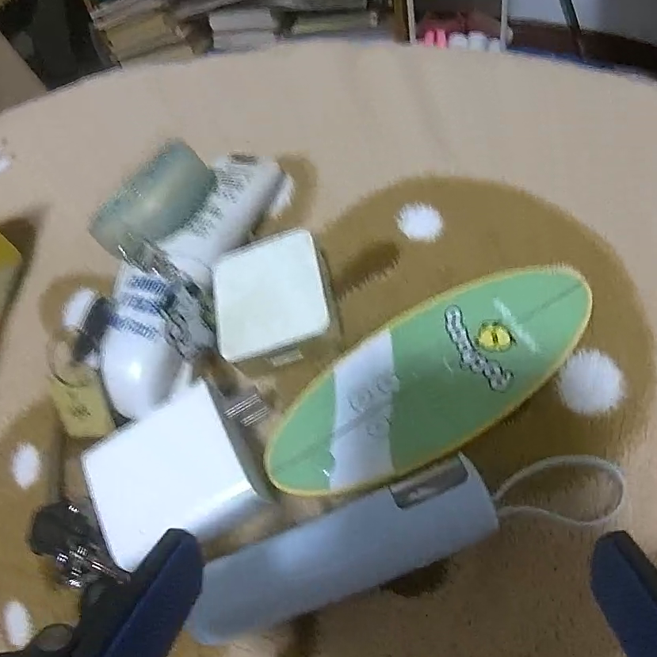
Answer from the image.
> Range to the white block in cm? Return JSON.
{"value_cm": 15.7}
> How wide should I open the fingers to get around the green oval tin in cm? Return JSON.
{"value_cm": 5.6}
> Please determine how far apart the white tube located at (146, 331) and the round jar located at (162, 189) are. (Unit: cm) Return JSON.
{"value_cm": 6.3}
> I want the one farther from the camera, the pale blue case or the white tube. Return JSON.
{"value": "white tube"}
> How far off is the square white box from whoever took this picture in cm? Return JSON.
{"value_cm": 18.2}
